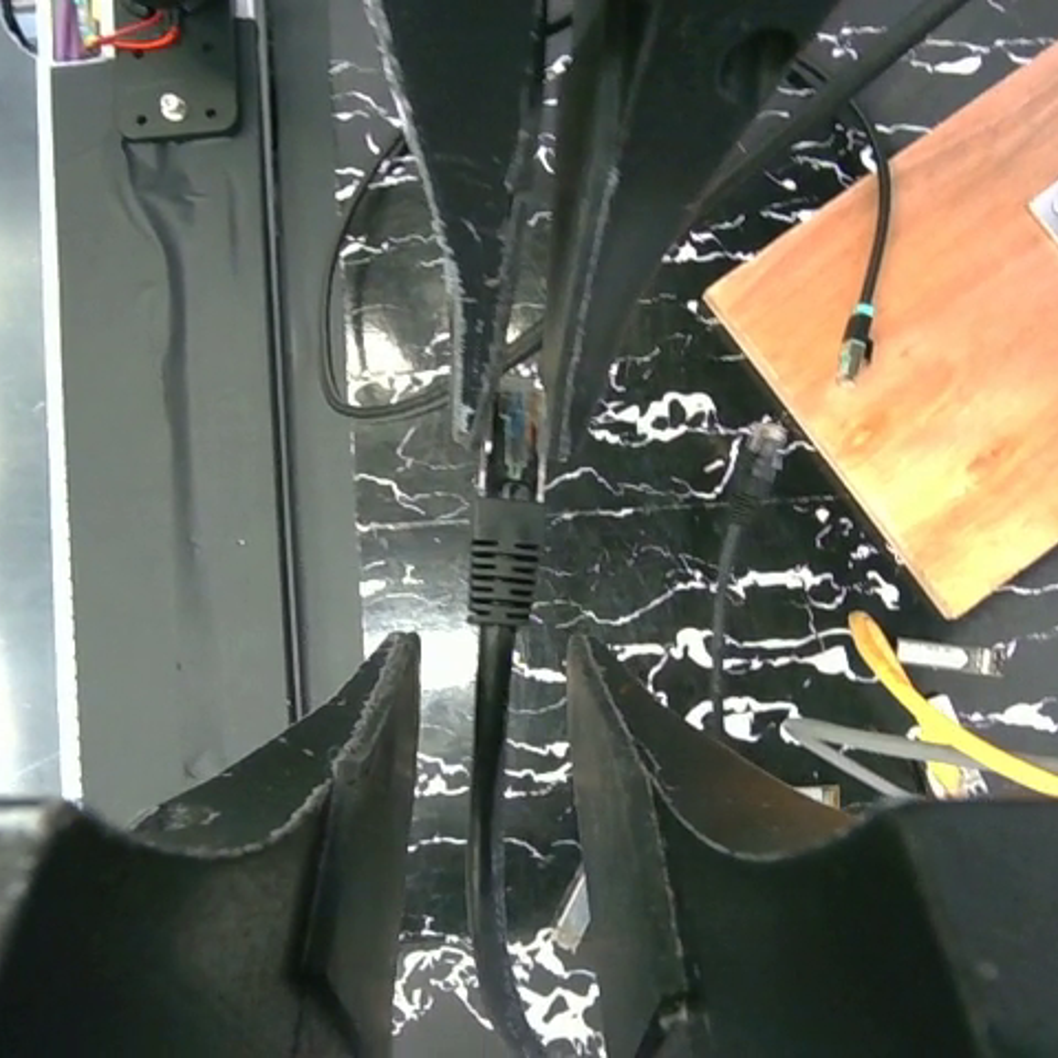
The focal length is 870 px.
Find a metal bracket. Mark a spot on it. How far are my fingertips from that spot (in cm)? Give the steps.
Where the fingertips would meet: at (492, 651), depth ≈ 14.9 cm
Metal bracket: at (177, 93), depth ≈ 49.2 cm
Ahead = object depth − fingertip depth = 49.2 − 14.9 = 34.3 cm
Right of the fingertips ≈ -18.5 cm
Down from the fingertips ≈ -27.5 cm
Distance = √(ahead² + right² + down²) = √(34.3² + (-18.5)² + (-27.5)²) = 47.7 cm
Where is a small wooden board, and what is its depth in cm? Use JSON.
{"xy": [1006, 413], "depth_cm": 46.3}
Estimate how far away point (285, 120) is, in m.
0.500
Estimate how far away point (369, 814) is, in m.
0.088
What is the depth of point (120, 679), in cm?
47.4
